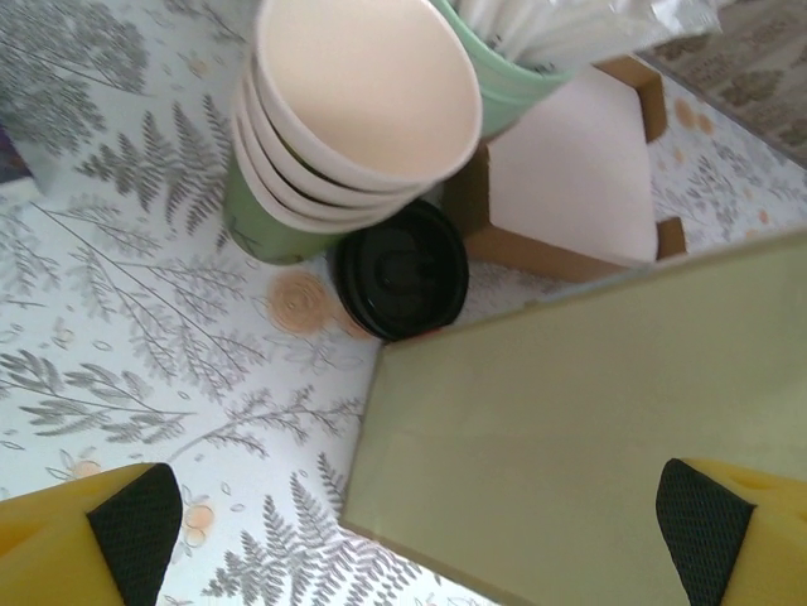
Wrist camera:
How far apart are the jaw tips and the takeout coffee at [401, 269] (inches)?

9.1in

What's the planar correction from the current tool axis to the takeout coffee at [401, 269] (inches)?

left 0.3in, down 1.9in

